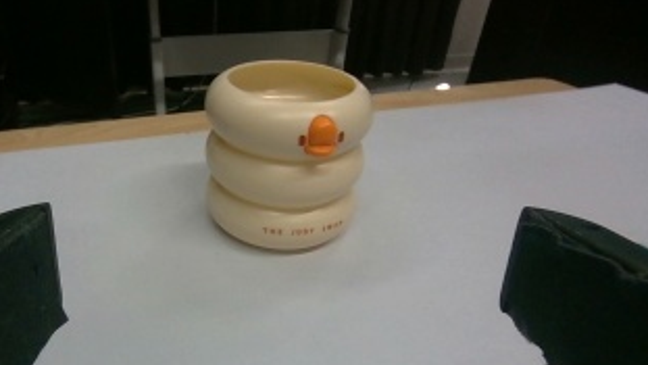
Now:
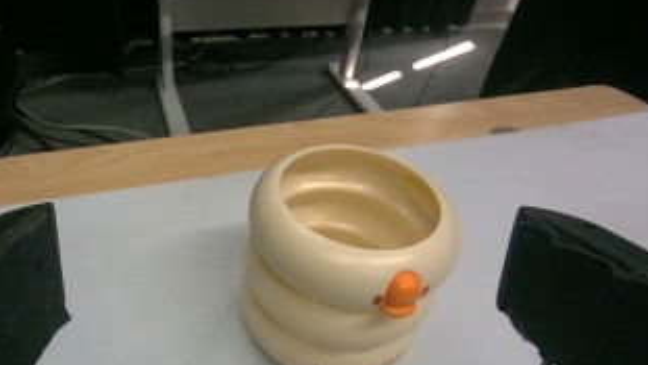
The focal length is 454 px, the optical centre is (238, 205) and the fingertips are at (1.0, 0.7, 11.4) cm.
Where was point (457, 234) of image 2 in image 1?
[369, 102]
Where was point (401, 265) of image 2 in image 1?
[317, 111]
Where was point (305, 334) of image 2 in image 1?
[253, 193]
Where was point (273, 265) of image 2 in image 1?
[224, 133]
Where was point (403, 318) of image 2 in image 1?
[328, 162]
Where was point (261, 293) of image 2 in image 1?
[218, 171]
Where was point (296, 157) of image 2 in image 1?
[243, 66]
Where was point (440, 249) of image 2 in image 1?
[353, 106]
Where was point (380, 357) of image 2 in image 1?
[320, 219]
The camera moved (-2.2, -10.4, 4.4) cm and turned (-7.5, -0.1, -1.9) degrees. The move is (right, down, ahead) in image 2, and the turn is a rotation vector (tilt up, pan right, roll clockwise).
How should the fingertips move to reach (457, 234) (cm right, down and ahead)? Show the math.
In image 1: (369, 102)
Lens distortion: small
With the camera's turn undone = (369, 102) rotated by (7.5, 0.1, 1.9) degrees = (379, 42)
Shift in y = 42 − 234 = -192 px
Pixels from centre = 42 − 205 = -163 px
Depth = (focal length × move down − pixels from centre × move ahead) ÷ shift = (454 × (-10.4) − (-163) × 4.4) ÷ (-192) = (-4721.6 − (-717.2)) ÷ (-192) = -4004.4 ÷ (-192) = 20.9 cm
Right of the camera = (x − centre x) × depth ÷ focal length = (457 − 238) × 20.9 ÷ 454 = 10.1 cm
Down from the camera = (y − centre y) × depth ÷ focal length = (234 − 205) × 20.9 ÷ 454 = 1.3 cm
From the fingertips = (right, down, depth) − fingertips = (10.1, 1.3, 20.9) − (1.0, 0.7, 11.4) = (9.1, 0.6, 9.5) cm
Between the fingers? no
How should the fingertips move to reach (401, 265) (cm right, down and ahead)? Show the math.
In image 1: (317, 111)
Lens distortion: small
With the camera's turn undone = (317, 111) rotated by (7.5, 0.1, 1.9) degrees = (325, 50)
Shift in y = 50 − 265 = -215 px
Pixels from centre = 50 − 205 = -155 px
Depth = (focal length × move down − pixels from centre × move ahead) ÷ shift = (454 × (-10.4) − (-155) × 4.4) ÷ (-215) = (-4721.6 − (-682)) ÷ (-215) = -4039.6 ÷ (-215) = 18.8 cm
Right of the camera = (x − centre x) × depth ÷ focal length = (401 − 238) × 18.8 ÷ 454 = 6.7 cm
Down from the camera = (y − centre y) × depth ÷ focal length = (265 − 205) × 18.8 ÷ 454 = 2.5 cm
From the fingertips = (right, down, depth) − fingertips = (6.7, 2.5, 18.8) − (1.0, 0.7, 11.4) = (5.7, 1.8, 7.4) cm
Between the fingers? no
